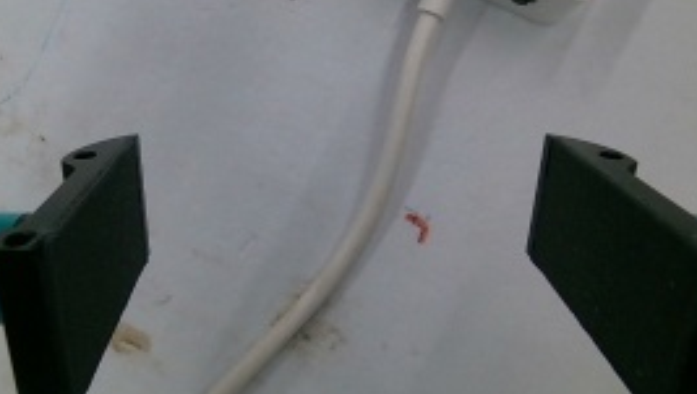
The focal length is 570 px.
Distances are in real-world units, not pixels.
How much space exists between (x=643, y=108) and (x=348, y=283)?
12.0cm

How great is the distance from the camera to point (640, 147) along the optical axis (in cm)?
20.7

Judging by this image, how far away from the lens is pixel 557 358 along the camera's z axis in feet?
0.69

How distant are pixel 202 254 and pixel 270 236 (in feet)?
0.08

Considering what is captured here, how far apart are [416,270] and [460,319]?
2.4 centimetres

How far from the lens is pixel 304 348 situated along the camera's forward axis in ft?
0.68

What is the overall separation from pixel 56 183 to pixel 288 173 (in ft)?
0.28

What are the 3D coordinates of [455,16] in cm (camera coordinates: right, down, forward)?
(3.7, -6.4, 20.1)

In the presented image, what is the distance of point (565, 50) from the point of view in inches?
8.02

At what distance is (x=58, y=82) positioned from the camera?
0.644ft

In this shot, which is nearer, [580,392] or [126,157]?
[126,157]

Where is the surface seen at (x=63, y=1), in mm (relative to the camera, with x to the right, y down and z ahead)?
(-104, -72, 194)

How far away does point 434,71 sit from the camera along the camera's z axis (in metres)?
0.20

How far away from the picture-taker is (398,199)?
0.20 metres

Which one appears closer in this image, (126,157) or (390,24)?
(126,157)

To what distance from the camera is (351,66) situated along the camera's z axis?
201mm

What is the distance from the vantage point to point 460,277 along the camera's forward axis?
20.8 cm

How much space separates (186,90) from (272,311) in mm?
86

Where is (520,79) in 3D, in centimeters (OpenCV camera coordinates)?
(6.0, -4.1, 20.4)

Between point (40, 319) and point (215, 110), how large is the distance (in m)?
0.14
